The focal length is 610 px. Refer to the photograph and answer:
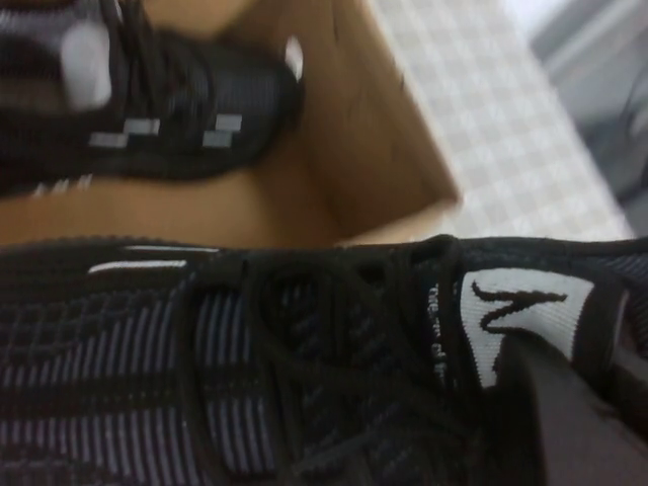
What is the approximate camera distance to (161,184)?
0.442m

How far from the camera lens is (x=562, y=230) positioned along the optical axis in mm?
626

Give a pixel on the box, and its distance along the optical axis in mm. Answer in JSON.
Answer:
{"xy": [375, 153], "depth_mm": 428}

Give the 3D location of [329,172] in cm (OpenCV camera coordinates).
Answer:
(0.7, -6.2, 47.8)

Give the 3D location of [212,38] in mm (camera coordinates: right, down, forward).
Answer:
(-77, -152, 441)

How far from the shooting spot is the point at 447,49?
2.189ft

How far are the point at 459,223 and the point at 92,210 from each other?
321 mm

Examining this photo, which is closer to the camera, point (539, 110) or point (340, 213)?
point (340, 213)

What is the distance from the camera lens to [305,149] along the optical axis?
495 millimetres

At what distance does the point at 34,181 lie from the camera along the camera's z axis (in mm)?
400

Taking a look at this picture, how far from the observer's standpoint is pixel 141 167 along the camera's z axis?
42.8cm

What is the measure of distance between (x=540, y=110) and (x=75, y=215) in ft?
1.702

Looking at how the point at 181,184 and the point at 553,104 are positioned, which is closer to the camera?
the point at 181,184

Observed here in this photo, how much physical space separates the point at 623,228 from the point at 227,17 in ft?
1.583

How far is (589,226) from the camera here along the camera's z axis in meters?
0.648

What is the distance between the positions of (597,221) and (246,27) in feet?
1.403

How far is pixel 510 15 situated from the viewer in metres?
0.747
